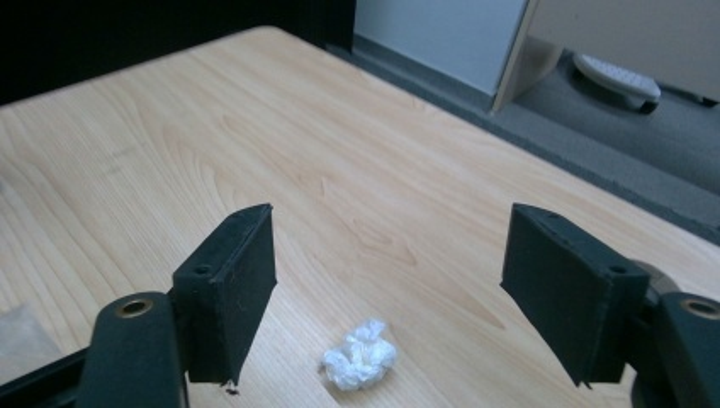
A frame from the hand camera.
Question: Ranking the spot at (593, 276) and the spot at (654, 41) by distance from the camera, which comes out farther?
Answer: the spot at (654, 41)

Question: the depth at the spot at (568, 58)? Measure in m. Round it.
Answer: 1.9 m

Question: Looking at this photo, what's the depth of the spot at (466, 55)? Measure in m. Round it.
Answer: 1.4 m

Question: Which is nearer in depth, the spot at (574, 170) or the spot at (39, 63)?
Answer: the spot at (39, 63)

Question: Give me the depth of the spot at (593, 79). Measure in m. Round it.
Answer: 1.6 m

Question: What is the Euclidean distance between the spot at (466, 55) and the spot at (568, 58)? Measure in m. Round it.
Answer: 0.8 m

